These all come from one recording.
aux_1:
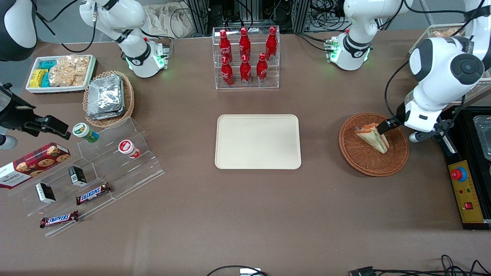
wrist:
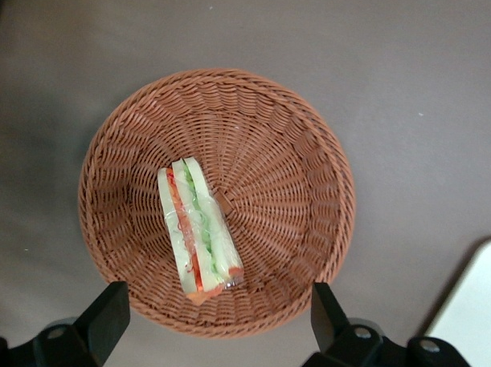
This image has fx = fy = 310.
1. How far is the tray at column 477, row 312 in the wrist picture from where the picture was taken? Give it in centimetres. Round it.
The tray at column 477, row 312 in the wrist picture has a depth from the camera of 38 cm.
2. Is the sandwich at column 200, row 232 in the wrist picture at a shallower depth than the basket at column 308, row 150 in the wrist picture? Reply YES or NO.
YES
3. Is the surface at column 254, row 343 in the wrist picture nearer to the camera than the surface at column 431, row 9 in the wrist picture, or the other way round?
Of the surface at column 254, row 343 in the wrist picture and the surface at column 431, row 9 in the wrist picture, the one nearer the lens is the surface at column 431, row 9 in the wrist picture.
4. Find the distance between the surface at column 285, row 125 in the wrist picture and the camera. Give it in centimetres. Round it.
The image puts the surface at column 285, row 125 in the wrist picture at a depth of 34 cm.
